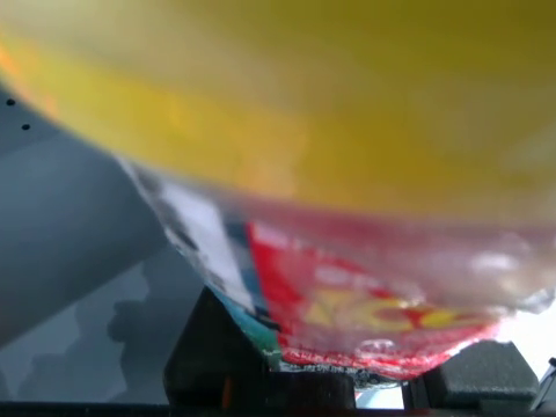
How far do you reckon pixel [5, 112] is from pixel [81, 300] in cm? About 16.5 cm.
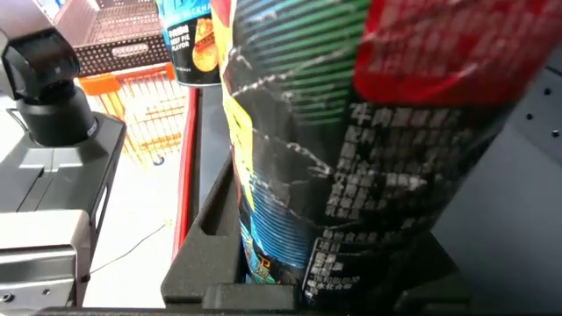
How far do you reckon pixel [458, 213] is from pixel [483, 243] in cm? About 2.7 cm.
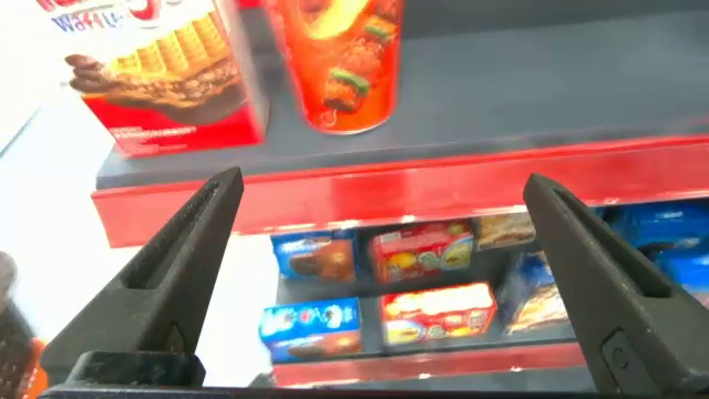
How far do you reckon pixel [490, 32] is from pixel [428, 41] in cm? About 4.6 cm.
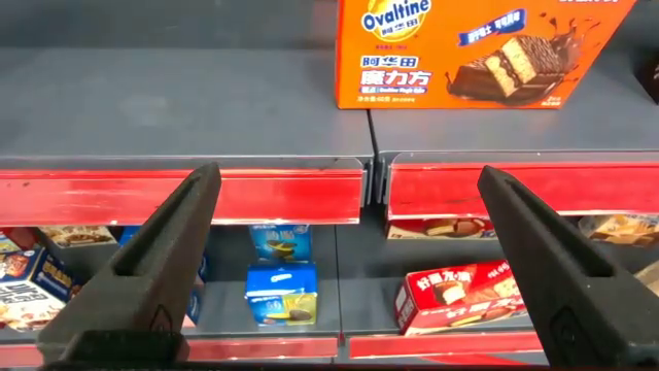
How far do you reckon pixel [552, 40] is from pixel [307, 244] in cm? About 44.3 cm.
